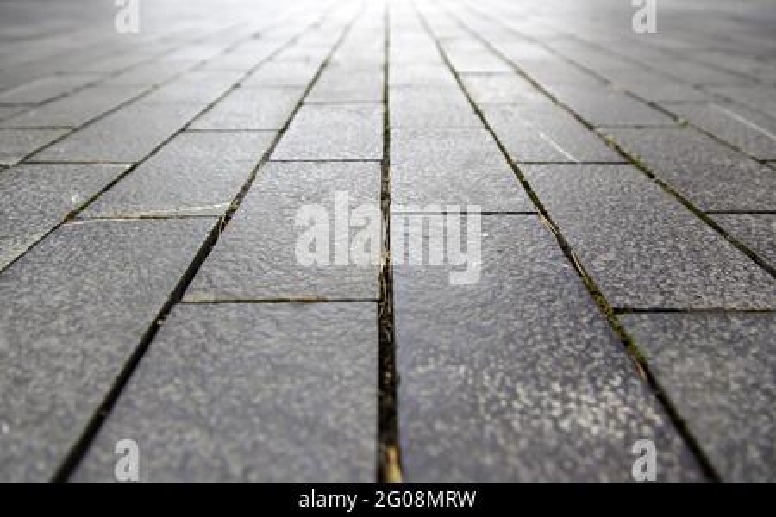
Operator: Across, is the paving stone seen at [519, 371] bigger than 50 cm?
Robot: No
